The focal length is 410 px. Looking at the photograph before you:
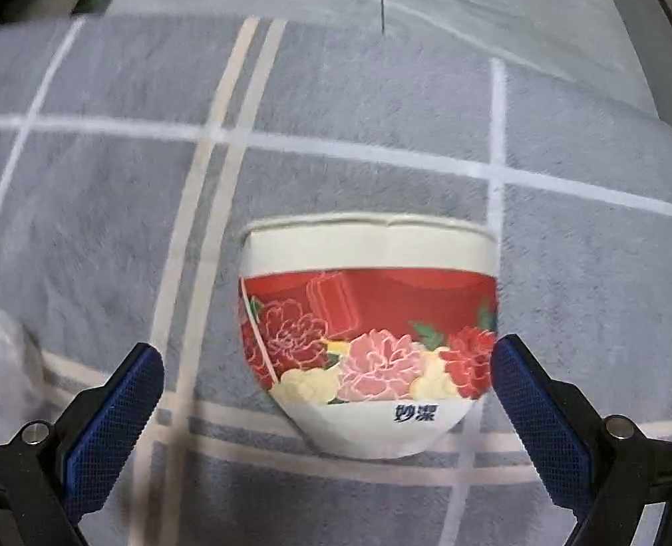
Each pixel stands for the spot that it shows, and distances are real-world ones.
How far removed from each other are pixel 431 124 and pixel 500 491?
16.6 centimetres

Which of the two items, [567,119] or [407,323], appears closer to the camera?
[407,323]

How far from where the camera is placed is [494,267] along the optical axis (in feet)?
0.474

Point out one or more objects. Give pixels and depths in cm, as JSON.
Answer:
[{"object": "grey checked rug", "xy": [329, 123], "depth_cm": 17.3}]

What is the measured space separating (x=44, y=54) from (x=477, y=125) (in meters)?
0.253

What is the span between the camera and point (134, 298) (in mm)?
159

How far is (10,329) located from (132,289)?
57 millimetres

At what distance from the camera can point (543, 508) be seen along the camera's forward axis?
0.145m

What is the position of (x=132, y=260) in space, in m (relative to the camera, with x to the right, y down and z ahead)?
(-0.088, -0.004, 0.161)

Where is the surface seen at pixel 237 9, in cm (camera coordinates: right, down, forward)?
(-13.1, -34.5, 44.9)

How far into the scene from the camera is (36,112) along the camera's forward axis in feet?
0.556

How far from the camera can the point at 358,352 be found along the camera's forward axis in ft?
0.425

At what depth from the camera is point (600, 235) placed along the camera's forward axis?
0.546 ft

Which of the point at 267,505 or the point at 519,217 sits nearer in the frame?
the point at 267,505

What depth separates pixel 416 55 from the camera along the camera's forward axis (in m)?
0.180

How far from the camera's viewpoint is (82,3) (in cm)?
43.1

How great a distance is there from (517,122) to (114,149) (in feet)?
0.640

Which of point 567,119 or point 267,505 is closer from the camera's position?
point 267,505
